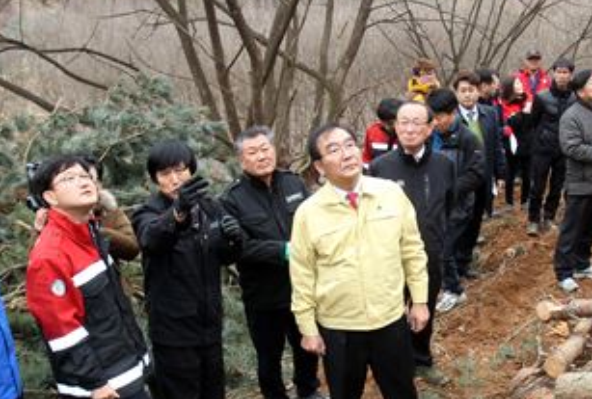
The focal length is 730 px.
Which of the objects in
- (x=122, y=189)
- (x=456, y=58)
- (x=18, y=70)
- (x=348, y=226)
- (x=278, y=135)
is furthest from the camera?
(x=18, y=70)

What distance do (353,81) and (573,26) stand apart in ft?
18.2

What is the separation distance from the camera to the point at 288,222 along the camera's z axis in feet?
13.8

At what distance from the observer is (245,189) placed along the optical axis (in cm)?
423

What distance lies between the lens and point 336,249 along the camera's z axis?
138 inches

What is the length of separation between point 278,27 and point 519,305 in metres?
3.27

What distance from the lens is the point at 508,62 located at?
647 inches

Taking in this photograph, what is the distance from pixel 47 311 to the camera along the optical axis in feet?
10.3

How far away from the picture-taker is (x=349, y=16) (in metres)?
14.2

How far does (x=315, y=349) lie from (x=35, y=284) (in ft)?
4.17

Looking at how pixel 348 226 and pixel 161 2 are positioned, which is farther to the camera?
pixel 161 2

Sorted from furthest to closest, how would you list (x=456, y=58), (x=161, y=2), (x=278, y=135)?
(x=456, y=58)
(x=278, y=135)
(x=161, y=2)

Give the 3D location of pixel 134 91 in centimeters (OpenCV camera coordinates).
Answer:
(-154, -104, 746)

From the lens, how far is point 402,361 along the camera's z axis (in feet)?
11.9

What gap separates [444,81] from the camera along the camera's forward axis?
36.6 ft

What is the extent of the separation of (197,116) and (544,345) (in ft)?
13.1

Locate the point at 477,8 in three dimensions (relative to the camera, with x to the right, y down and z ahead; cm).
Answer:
(260, -273, 1035)

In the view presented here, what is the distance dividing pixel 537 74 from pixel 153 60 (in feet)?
24.6

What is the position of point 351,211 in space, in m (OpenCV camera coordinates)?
(0.28, 0.06, 3.53)

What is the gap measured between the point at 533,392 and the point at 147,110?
4325 millimetres

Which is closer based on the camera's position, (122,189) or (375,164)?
(375,164)

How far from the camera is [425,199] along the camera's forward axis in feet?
15.4

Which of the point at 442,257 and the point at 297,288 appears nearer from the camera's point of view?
the point at 297,288
